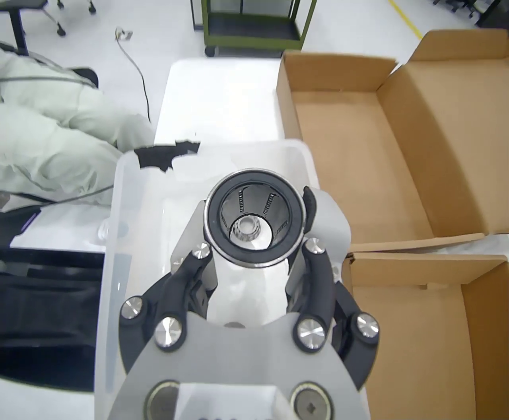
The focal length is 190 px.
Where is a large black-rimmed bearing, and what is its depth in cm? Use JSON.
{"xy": [223, 201], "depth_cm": 9.9}
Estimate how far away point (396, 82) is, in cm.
31.6
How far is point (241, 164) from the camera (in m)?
0.222
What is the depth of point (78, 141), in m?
0.406
